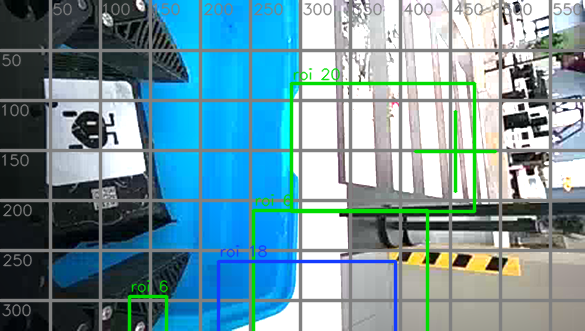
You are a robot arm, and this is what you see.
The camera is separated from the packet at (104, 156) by 0.191 metres.
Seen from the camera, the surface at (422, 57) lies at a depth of 3.373 metres.
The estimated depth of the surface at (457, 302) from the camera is 1.792 metres.
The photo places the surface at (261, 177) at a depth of 0.288 metres.
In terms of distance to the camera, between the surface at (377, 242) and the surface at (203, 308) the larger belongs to the surface at (377, 242).
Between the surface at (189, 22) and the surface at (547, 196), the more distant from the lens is the surface at (547, 196).
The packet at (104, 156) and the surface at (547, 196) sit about 7.998 metres from each other.
